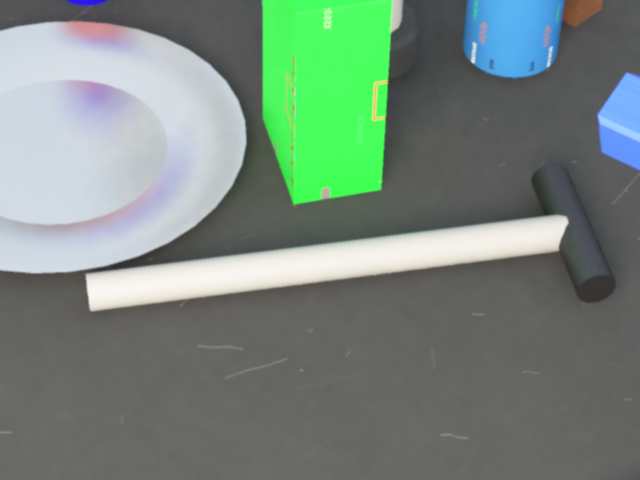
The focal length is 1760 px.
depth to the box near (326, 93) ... 45.8 inches
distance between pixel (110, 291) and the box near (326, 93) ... 7.6 inches
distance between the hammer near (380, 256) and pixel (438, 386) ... 4.0 inches
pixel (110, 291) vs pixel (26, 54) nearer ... Pixel (110, 291)
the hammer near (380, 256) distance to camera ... 45.9 inches
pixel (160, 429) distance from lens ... 42.7 inches
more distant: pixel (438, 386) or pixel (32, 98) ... Pixel (32, 98)
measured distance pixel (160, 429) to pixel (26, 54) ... 14.6 inches
